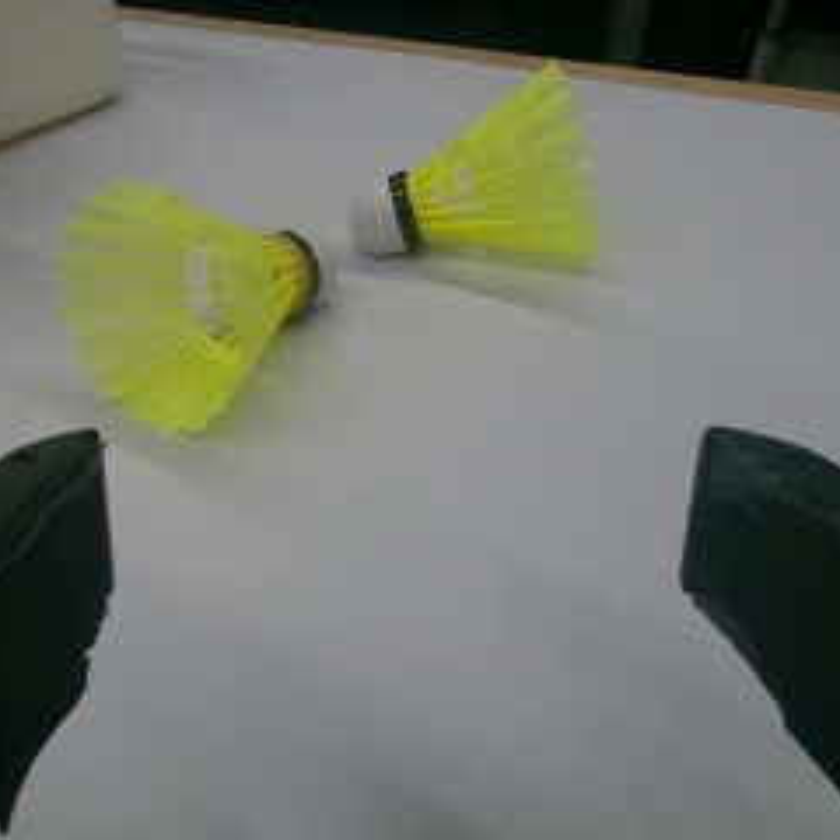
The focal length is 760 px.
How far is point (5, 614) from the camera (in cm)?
6.9
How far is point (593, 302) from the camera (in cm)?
24.5
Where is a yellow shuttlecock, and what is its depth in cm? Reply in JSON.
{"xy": [148, 337], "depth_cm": 22.3}
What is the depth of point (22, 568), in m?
0.07
